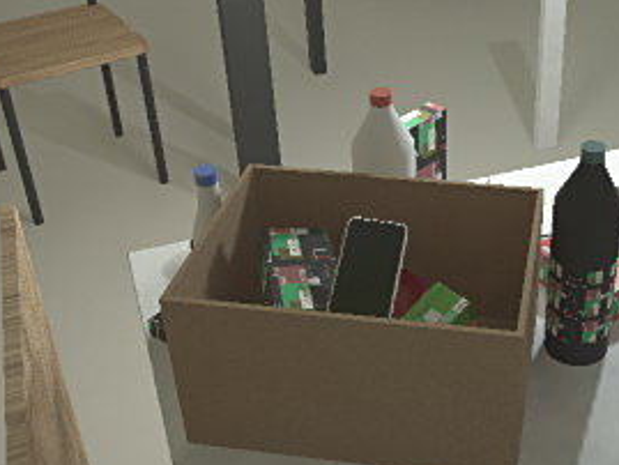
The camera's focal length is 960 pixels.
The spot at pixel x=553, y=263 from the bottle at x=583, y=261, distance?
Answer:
4.8 cm
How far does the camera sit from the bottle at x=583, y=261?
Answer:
116.1 cm
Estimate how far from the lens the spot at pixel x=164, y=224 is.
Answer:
286.8 cm
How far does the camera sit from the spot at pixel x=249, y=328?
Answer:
107.9 cm
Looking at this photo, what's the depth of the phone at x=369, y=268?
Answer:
116.1 cm
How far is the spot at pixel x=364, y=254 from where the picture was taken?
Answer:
117.0 cm
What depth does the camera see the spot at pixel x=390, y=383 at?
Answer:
107.0 cm
